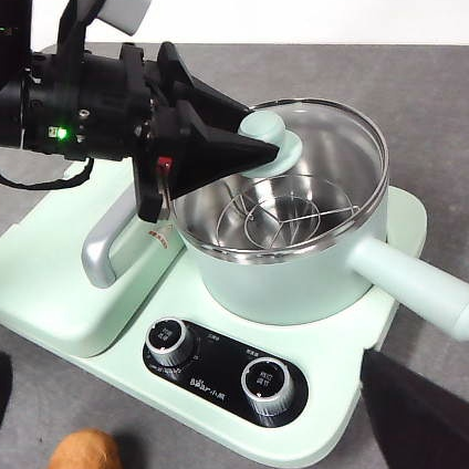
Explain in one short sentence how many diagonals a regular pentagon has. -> A regular pentagon has five diagonals.
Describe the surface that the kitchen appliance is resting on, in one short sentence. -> It rests on a plain, dark grey surface.
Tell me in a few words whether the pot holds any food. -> No food, just a wire rack
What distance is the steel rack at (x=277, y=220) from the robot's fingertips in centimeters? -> 29.1 cm.
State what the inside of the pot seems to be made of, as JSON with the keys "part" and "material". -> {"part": "inside of the pot", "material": "shiny metal, probably stainless steel"}
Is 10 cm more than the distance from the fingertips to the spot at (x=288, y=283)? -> Nope.
